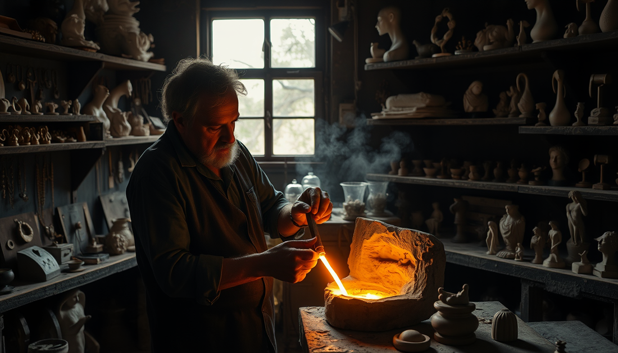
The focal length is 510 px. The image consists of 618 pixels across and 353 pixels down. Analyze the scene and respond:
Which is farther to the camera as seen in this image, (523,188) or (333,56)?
(333,56)

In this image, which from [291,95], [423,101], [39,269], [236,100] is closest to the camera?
[236,100]

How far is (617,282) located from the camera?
2906 mm

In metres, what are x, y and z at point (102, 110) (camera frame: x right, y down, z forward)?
(-1.62, -0.52, 3.98)

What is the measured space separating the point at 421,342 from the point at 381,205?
2.48m

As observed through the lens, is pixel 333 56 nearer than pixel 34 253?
No

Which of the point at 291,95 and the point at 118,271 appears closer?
the point at 118,271

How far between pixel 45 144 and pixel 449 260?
287cm

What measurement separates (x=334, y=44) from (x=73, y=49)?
87.1 inches

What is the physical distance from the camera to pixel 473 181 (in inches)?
153

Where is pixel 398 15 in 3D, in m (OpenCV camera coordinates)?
(0.75, -1.35, 4.28)

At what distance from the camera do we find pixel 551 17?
11.2ft

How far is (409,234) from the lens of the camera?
7.50ft

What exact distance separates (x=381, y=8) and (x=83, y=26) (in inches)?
98.2

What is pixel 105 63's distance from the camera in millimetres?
3920

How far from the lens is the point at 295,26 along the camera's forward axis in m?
4.77

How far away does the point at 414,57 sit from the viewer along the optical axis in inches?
180

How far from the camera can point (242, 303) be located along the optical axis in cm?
220

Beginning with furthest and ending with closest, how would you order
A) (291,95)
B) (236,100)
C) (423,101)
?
(291,95)
(423,101)
(236,100)

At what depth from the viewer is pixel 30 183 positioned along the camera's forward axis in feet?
11.5

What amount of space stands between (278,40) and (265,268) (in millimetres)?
3270

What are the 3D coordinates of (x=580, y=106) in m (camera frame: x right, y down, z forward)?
(1.74, -0.45, 3.26)

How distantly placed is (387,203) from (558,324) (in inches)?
87.9
